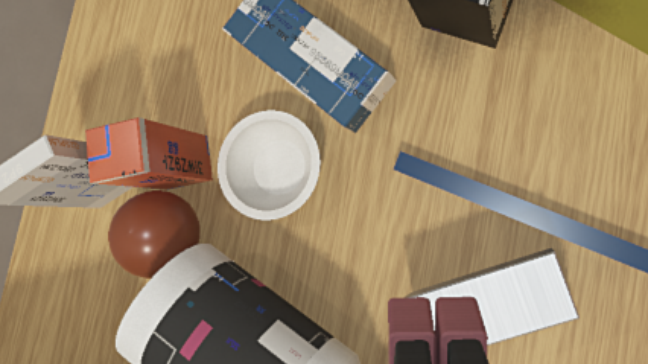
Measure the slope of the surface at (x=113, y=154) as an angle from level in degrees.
0
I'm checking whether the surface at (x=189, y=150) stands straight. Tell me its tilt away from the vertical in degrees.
0
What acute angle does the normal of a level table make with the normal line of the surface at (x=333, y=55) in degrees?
0
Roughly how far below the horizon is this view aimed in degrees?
72
